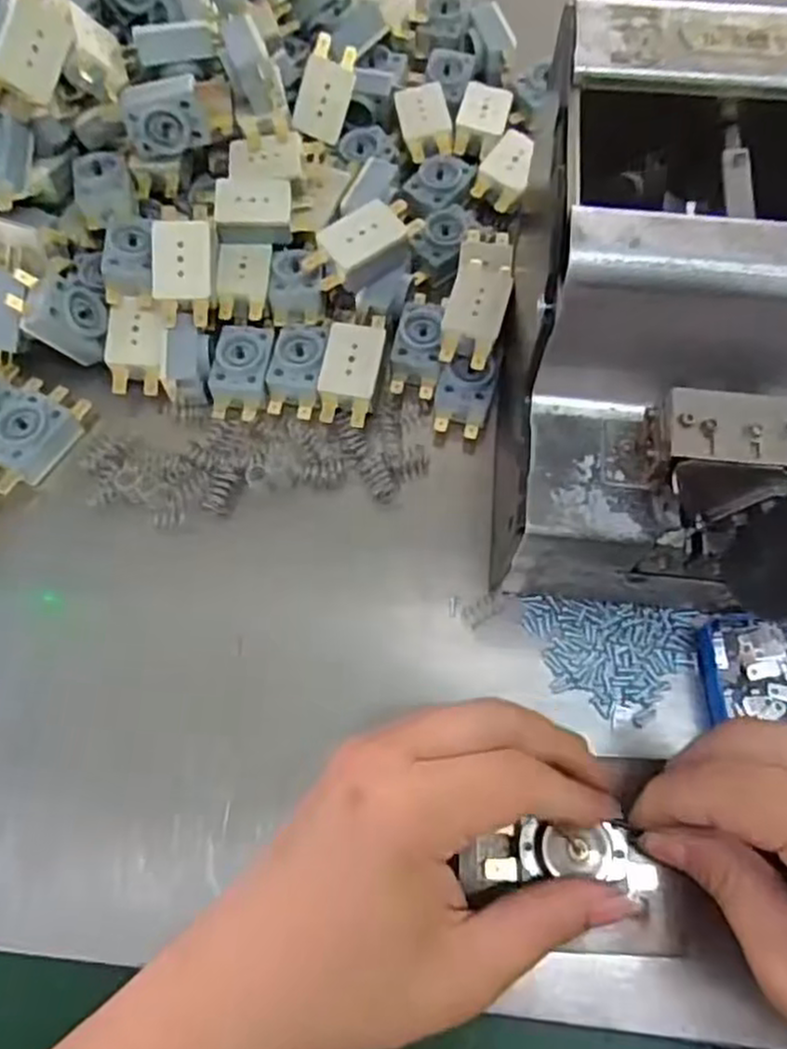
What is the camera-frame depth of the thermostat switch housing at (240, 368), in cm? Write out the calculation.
Edges: (254, 326), (242, 420)
True span across the view ≈ 4.6 cm
Span in the image = √((254 - 242)² + (420 - 326)²) = 95 px
Focal length ≈ 720 px
Depth = focal length × true span / span in the image = 720 × 4.6 / 95 = 34.9 cm
